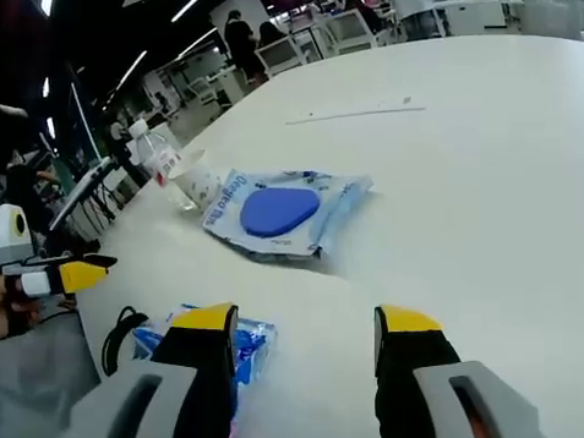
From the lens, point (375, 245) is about 8.6in away.
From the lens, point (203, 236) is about 13.7in away.
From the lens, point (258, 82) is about 130.0in away.
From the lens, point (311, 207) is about 10.8in away.
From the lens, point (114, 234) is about 21.5in away.
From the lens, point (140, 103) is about 187.8in away.
